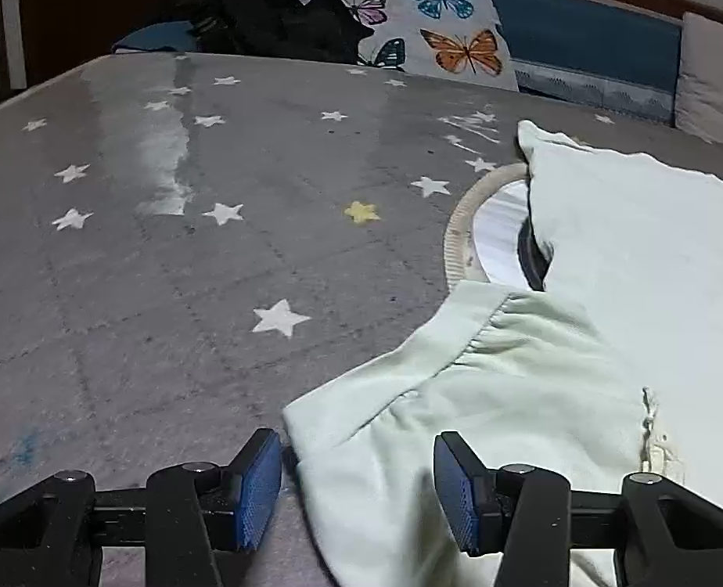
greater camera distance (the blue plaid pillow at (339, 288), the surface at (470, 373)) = Not in view
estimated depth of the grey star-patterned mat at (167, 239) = 29.6 cm
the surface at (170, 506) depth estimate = 8.8 cm
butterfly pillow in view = Yep
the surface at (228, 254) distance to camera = 28.8 cm
